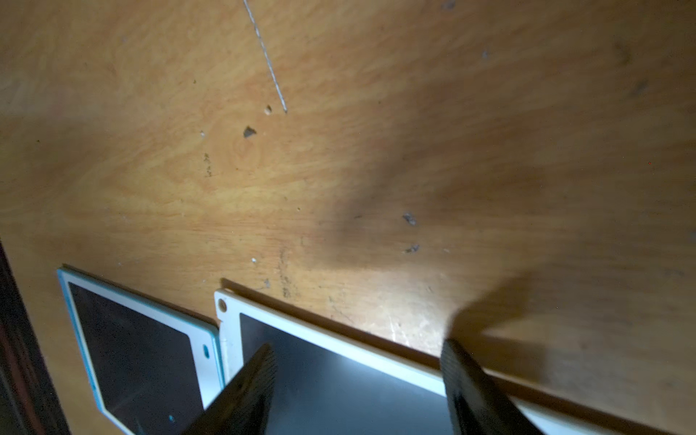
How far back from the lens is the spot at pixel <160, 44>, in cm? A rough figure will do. Roughly 14 centimetres
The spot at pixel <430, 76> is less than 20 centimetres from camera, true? Yep
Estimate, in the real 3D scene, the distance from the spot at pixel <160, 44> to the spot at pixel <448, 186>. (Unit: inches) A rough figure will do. Roughly 7 inches
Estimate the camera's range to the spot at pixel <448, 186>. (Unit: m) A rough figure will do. Roughly 0.09 metres
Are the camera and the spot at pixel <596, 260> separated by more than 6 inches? Nope
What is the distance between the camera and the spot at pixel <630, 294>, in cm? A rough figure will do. Roughly 7 centimetres
